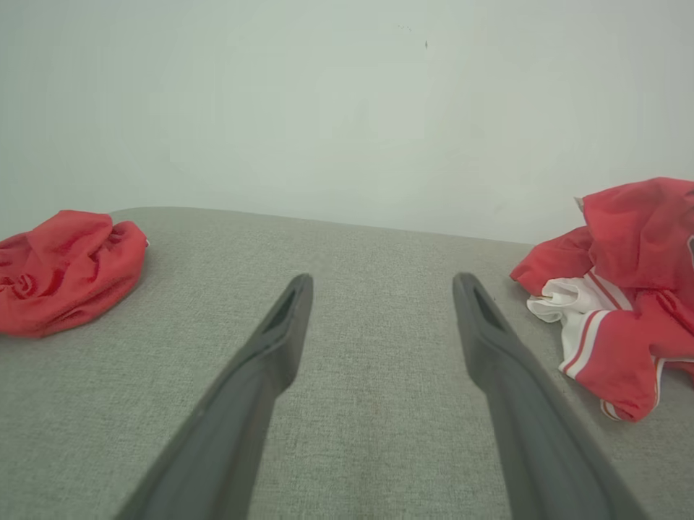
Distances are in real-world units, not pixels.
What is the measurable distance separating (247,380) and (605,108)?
0.734 m

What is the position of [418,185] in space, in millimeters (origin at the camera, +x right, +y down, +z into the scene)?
(132, -136, 638)

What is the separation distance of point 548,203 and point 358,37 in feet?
1.451

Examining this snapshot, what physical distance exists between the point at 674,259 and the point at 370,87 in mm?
489

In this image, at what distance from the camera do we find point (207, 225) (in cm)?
45.9

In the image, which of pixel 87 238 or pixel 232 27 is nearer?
pixel 87 238

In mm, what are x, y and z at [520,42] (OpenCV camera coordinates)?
(276, -347, 535)

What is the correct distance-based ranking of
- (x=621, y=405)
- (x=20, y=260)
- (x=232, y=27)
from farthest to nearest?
(x=232, y=27) → (x=20, y=260) → (x=621, y=405)

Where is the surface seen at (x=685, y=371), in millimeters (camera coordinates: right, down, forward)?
(278, 91, 249)

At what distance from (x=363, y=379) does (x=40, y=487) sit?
0.182 m

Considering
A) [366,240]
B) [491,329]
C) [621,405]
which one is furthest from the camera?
[366,240]

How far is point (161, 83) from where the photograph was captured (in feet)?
1.947

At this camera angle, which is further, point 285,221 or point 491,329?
point 285,221

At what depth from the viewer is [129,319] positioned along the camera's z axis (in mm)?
282

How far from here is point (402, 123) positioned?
598mm

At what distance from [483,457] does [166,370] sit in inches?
8.28

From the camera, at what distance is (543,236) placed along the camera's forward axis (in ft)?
2.165

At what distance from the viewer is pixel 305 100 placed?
592mm

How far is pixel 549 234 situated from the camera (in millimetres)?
656

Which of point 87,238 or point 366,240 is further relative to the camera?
point 366,240

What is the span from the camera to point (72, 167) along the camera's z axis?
25.77 inches

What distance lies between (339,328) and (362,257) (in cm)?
12.9

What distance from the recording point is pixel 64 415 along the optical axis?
0.689 ft
